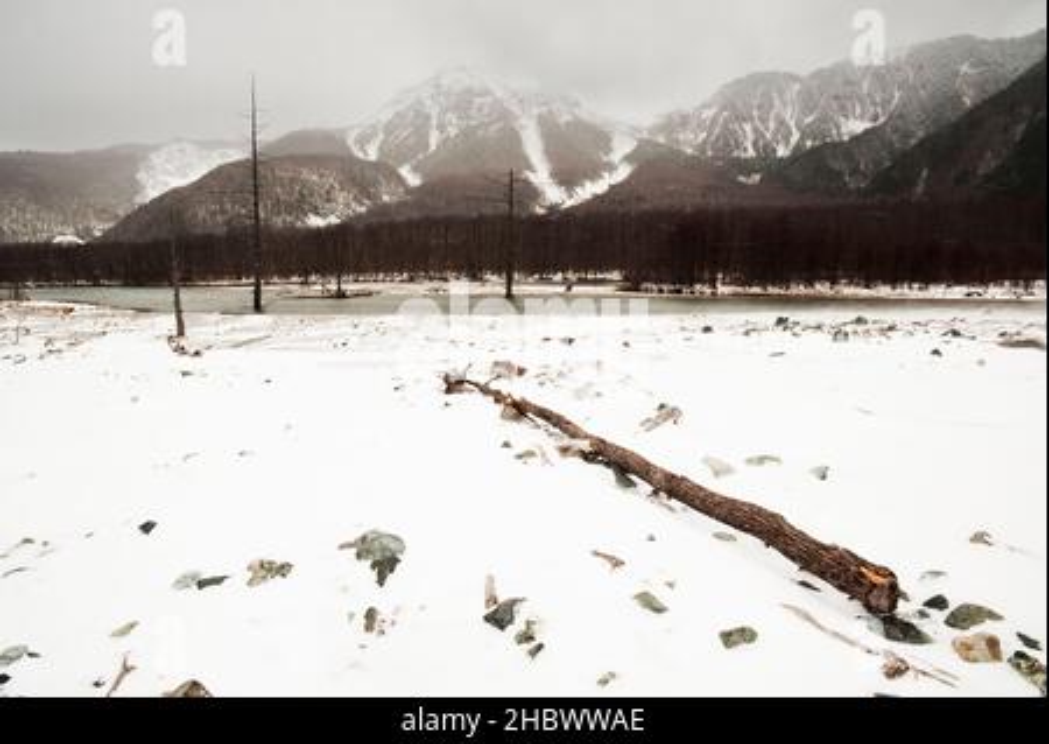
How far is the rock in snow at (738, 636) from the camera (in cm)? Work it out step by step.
Edge pixels: (719, 640), (757, 631)
Physical size ≈ 24.9 cm
Size in the image = √((757 - 719)² + (640 - 631)²) = 39 px
Focal length ≈ 600 px
Depth = focal length × physical size / size in the image = 600 × 24.9 / 39 = 383.1 cm
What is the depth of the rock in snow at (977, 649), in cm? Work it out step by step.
Edge pixels: (952, 648), (1001, 647)
Physical size ≈ 31.3 cm
Size in the image = √((1001 - 952)² + (648 - 647)²) = 49 px
Depth = focal length × physical size / size in the image = 600 × 31.3 / 49 = 383.3 cm
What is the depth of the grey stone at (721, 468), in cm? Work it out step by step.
Edge pixels: (702, 460), (732, 474)
Physical size ≈ 37.7 cm
Size in the image = √((732 - 702)² + (474 - 460)²) = 33 px
Depth = focal length × physical size / size in the image = 600 × 37.7 / 33 = 685.5 cm
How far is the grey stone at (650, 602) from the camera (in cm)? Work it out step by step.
Edge pixels: (637, 593), (663, 613)
Physical size ≈ 24.0 cm
Size in the image = √((663 - 637)² + (613 - 593)²) = 33 px
Depth = focal length × physical size / size in the image = 600 × 24.0 / 33 = 436.4 cm
